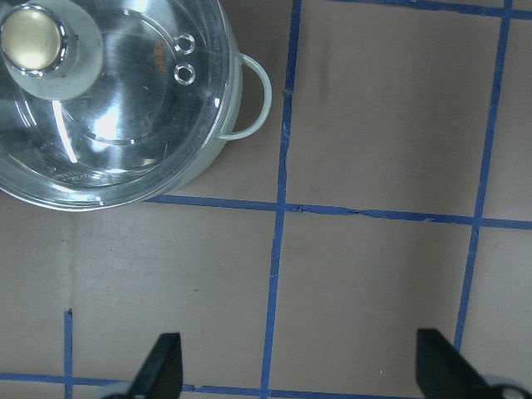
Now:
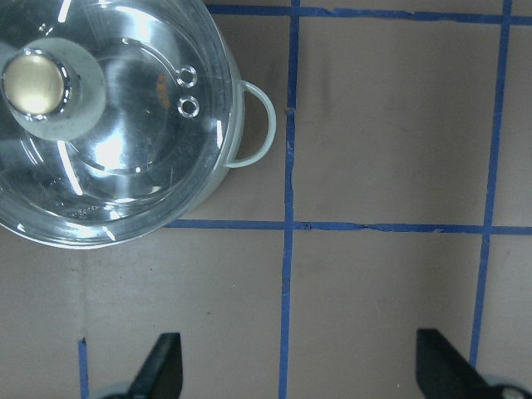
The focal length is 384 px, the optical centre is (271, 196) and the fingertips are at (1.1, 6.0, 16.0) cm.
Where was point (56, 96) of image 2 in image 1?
[53, 53]
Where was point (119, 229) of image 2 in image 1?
[110, 195]
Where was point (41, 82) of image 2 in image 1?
[38, 37]
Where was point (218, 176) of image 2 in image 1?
[211, 149]
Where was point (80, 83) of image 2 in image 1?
[77, 43]
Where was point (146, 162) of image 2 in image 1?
[141, 134]
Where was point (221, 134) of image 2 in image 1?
[216, 104]
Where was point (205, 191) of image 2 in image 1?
[198, 163]
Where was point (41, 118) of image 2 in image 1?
[35, 73]
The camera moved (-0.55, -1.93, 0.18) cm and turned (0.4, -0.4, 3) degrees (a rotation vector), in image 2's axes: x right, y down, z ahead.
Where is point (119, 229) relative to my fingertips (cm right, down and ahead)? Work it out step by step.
Same point in image 1: (110, 195)
Lens distortion: small
Without the rotation = (110, 195) rotated by (-0.4, 0.4, -3) degrees = (113, 206)
Disparity in y = 206 - 229 = -23 px
Pixels from centre = 206 - 196 = 10 px
Depth = (focal length * move down - pixels from centre * move ahead) / disparity = (384 * (-1.93) - 10 * 0.18) / (-23) = (-741.12 - 1.8) / (-23) = -742.92 / (-23) = 32.3 cm
Right of the camera = (x - centre x) * depth / focal length = (119 - 271) * 32.3 / 384 = -12.8 cm
Down from the camera = (y - centre y) * depth / focal length = (229 - 196) * 32.3 / 384 = 2.8 cm
From the fingertips = (right, down, depth) - fingertips = (-12.8, 2.8, 32.3) - (1.1, 6.0, 16.0) = (-13.9, -3.2, 16.3) cm
Between the fingers? no
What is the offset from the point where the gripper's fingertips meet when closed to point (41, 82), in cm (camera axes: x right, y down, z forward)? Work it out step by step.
Same point in image 1: (38, 37)
Lens distortion: small
Without the rotation = (38, 37) rotated by (-0.4, 0.4, -3) degrees = (34, 53)
Disparity in y = 53 - 82 = -29 px
Pixels from centre = 53 - 196 = -143 px
Depth = (focal length * move down - pixels from centre * move ahead) / disparity = (384 * (-1.93) - (-143) * 0.18) / (-29) = (-741.12 - (-25.74)) / (-29) = -715.38 / (-29) = 24.7 cm
Right of the camera = (x - centre x) * depth / focal length = (41 - 271) * 24.7 / 384 = -14.8 cm
Down from the camera = (y - centre y) * depth / focal length = (82 - 196) * 24.7 / 384 = -7.3 cm
From the fingertips = (right, down, depth) - fingertips = (-14.8, -7.3, 24.7) - (1.1, 6.0, 16.0) = (-15.9, -13.3, 8.7) cm
Between the fingers? no
